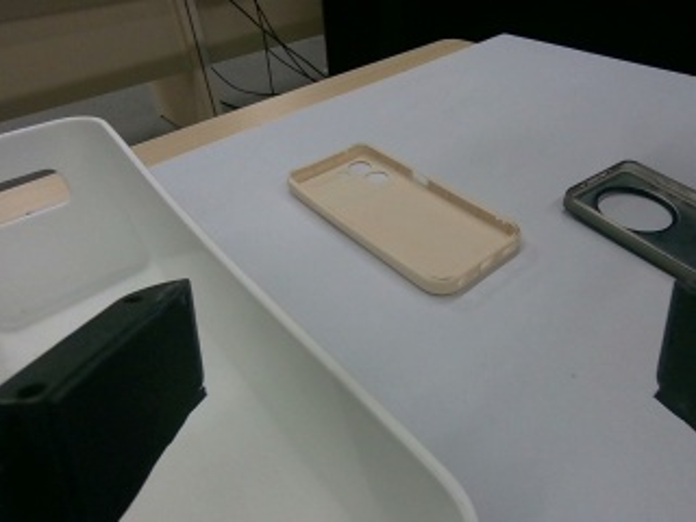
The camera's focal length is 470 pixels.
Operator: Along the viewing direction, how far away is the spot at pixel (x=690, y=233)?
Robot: The spot at pixel (x=690, y=233) has a depth from the camera of 28.6 centimetres.
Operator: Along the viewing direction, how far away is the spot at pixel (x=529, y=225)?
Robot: The spot at pixel (x=529, y=225) has a depth from the camera of 31.0 centimetres.
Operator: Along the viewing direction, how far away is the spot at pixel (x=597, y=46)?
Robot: The spot at pixel (x=597, y=46) has a depth from the camera of 103.0 centimetres.
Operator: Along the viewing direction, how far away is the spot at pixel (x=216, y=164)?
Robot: The spot at pixel (x=216, y=164) has a depth from the camera of 40.3 centimetres.
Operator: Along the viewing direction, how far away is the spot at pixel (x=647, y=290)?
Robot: The spot at pixel (x=647, y=290) has a depth from the camera of 25.6 centimetres.
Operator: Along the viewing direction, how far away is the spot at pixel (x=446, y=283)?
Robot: The spot at pixel (x=446, y=283) has a depth from the camera of 26.2 centimetres.
